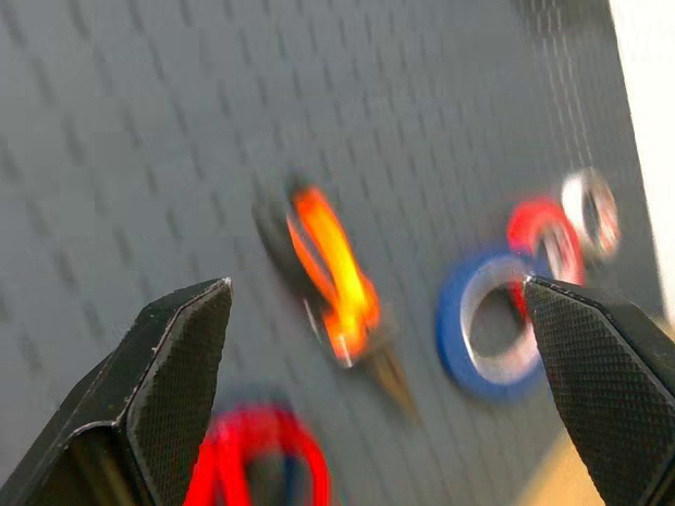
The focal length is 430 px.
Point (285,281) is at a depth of 235 millimeters.
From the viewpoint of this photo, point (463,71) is 343 millimeters away.
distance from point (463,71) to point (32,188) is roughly 308 millimeters
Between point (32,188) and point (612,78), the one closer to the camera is point (32,188).
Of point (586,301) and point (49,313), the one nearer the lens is point (586,301).
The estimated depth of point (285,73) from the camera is 240 millimeters.
